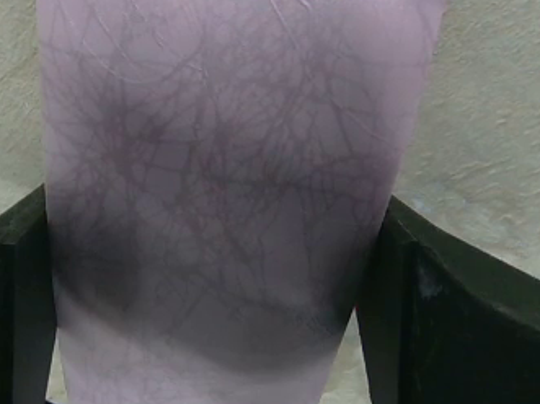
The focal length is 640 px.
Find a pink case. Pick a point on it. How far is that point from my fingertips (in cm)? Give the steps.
Where the fingertips would meet: pixel (208, 192), depth ≈ 15.0 cm
Pink case: pixel (243, 116), depth ≈ 9.4 cm
Forward = object depth - fingertip depth = 9.4 - 15.0 = -5.6 cm
Right of the fingertips ≈ 0.6 cm
Down from the fingertips ≈ -1.7 cm
Distance = sqrt(forward^2 + right^2 + down^2) = sqrt((-5.6)^2 + 0.6^2 + (-1.7)^2) = 5.9 cm
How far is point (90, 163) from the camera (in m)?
0.103
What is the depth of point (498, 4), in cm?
12.4
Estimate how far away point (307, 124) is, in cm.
9.5
